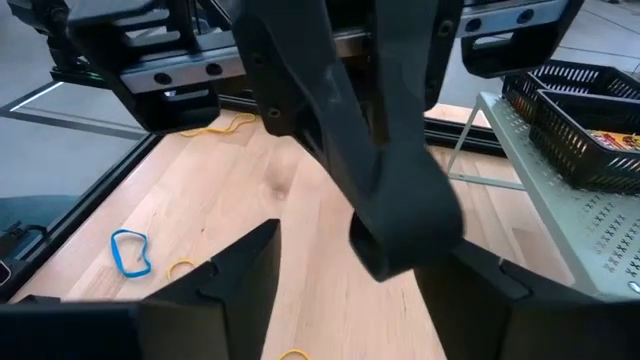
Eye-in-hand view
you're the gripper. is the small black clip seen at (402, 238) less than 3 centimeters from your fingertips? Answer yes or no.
No
